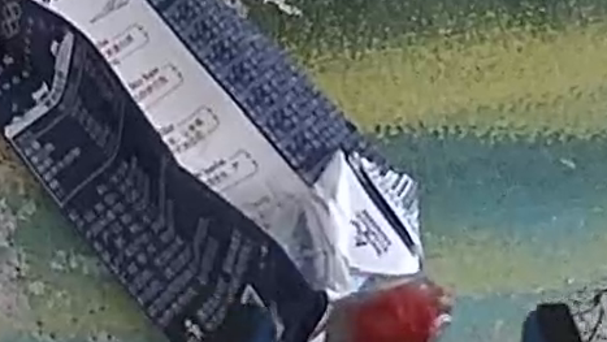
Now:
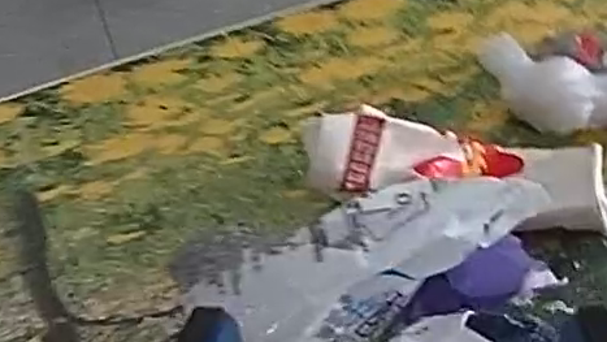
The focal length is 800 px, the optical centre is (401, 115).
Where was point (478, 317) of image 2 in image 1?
out of view
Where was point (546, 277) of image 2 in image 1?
out of view
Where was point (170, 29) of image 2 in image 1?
out of view
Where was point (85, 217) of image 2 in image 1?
out of view
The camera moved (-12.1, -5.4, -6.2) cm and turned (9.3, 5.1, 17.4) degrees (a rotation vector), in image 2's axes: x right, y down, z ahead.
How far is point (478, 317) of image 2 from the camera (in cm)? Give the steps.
Match in image 1: out of view, so can't triangulate
Depth by eye ≈ 25.2 cm
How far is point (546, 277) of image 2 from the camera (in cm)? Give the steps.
Match in image 1: out of view, so can't triangulate
Depth by eye ≈ 26.8 cm
